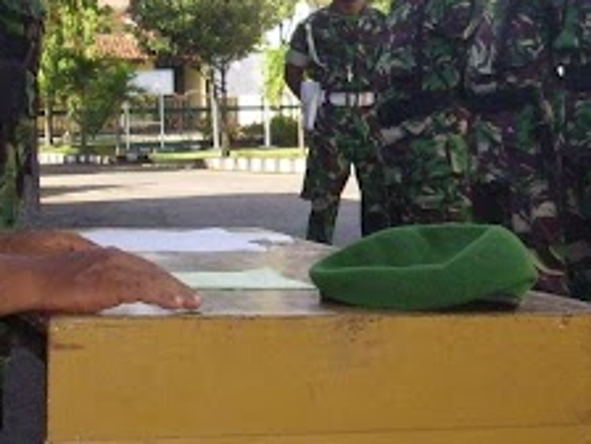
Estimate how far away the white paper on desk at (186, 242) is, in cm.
294.7
